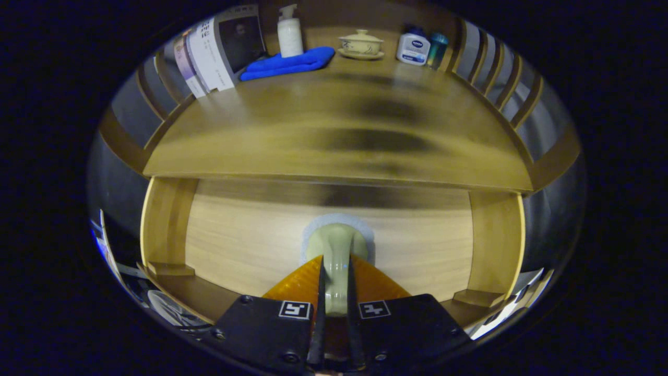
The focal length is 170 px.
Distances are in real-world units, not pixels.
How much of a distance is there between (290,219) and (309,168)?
11.5 centimetres

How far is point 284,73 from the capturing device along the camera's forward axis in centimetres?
18.1

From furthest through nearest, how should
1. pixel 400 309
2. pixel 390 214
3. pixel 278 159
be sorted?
pixel 390 214 > pixel 278 159 > pixel 400 309

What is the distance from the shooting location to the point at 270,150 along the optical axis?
0.118 meters

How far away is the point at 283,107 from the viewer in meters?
0.141

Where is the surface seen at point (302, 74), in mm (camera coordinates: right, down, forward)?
(-51, -187, 177)

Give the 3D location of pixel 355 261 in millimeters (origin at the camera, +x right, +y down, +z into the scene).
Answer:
(13, 65, 123)

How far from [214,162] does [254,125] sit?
55mm

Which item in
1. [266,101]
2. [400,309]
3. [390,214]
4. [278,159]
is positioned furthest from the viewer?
[390,214]

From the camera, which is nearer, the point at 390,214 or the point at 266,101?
the point at 266,101

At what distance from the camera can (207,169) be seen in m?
0.114

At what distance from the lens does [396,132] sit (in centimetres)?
12.5

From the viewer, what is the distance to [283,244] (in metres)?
0.186

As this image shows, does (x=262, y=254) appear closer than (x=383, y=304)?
No

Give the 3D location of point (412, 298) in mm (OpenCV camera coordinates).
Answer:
(37, 62, 61)

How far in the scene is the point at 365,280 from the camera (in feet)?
0.309

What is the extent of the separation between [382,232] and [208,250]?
25.1cm

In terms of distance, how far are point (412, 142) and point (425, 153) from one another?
0.015 meters

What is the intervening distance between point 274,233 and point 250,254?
0.160 feet

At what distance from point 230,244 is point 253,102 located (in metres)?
0.210

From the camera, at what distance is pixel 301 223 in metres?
0.198

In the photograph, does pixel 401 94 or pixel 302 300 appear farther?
pixel 401 94

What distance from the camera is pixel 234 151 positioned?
0.392 ft
